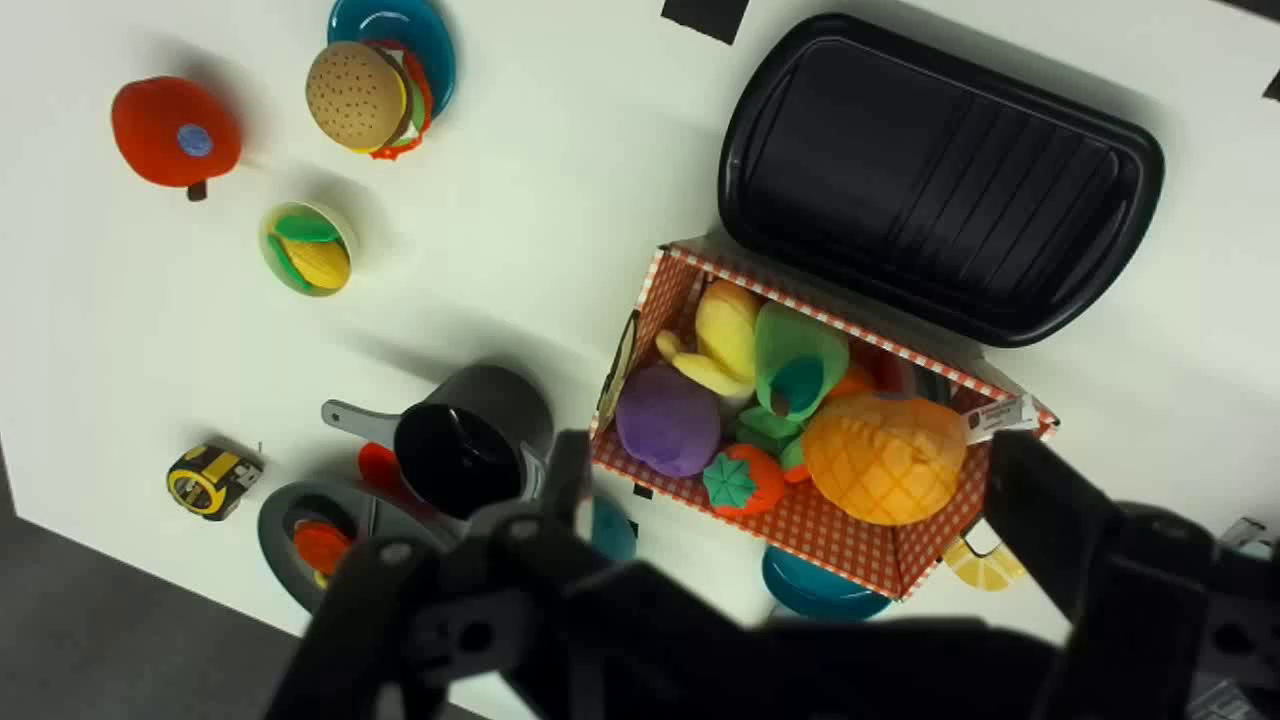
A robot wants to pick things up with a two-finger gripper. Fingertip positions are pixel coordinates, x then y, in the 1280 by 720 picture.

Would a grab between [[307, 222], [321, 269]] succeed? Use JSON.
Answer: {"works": false, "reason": "too_narrow"}

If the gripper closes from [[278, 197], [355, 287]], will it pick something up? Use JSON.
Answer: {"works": true}

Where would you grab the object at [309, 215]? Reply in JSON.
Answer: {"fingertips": [[278, 196], [346, 294]]}

